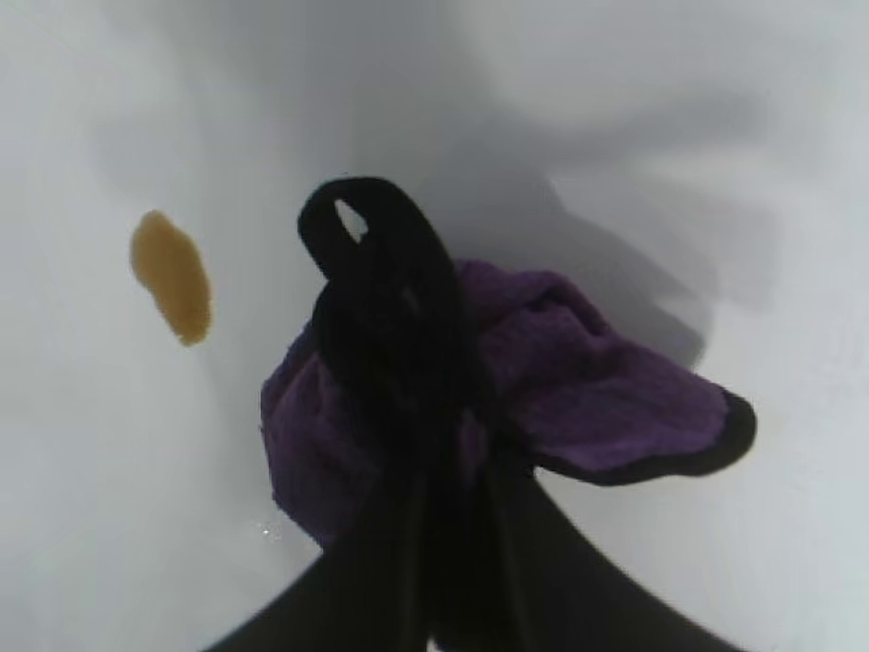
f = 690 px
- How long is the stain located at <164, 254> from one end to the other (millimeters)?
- Approximately 40 mm
